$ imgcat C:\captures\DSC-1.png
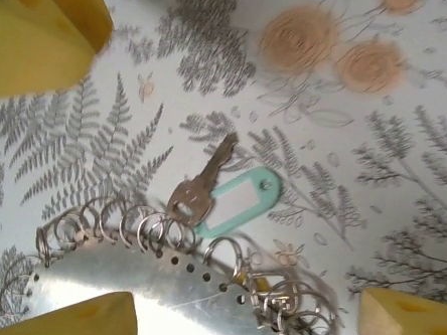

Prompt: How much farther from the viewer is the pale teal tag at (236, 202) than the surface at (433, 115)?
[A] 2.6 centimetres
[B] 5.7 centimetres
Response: A

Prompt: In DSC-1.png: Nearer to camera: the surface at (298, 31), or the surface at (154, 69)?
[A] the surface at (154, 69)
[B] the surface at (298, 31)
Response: B

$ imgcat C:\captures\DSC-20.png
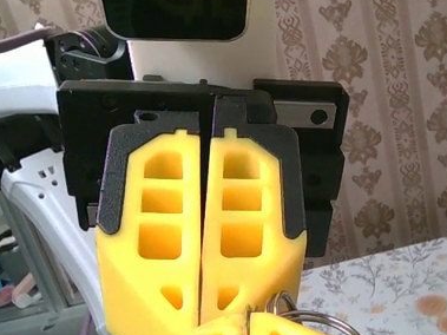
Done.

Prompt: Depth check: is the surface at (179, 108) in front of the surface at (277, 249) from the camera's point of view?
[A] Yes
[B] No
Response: B

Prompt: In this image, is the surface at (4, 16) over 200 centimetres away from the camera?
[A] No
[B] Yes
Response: A

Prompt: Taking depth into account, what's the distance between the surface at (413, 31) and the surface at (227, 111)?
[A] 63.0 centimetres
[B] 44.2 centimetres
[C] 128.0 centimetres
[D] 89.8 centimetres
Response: A

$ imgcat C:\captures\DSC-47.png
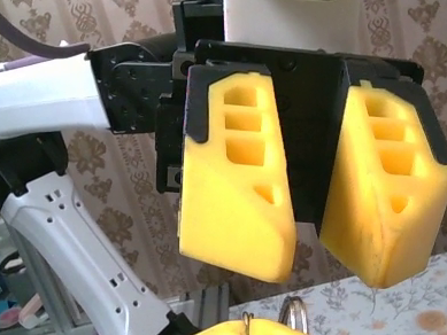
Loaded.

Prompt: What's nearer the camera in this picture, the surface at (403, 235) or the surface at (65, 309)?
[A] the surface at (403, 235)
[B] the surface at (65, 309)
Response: A

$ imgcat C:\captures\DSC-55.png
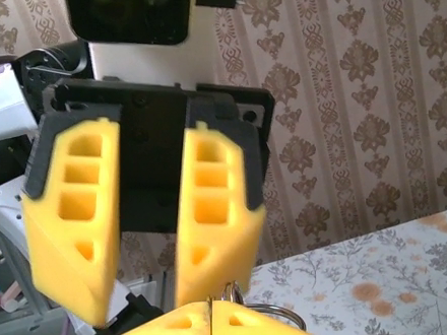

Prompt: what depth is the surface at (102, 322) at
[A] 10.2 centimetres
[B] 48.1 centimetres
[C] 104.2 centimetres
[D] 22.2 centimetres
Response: A

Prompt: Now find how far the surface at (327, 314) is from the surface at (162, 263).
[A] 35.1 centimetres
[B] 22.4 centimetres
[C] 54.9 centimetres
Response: A

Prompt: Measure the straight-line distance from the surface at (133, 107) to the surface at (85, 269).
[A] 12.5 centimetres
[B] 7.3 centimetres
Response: B

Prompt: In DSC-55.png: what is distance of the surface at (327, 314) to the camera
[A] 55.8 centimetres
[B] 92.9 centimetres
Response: A

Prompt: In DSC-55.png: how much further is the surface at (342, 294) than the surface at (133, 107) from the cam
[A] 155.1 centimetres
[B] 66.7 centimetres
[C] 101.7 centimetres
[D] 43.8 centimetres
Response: D

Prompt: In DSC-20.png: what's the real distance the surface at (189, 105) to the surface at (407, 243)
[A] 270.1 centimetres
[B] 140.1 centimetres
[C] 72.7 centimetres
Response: C

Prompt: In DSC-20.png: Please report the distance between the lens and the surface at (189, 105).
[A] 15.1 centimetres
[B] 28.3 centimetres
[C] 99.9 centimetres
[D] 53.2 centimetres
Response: A

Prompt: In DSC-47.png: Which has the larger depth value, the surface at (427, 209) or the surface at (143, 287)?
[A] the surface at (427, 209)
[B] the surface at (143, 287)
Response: B

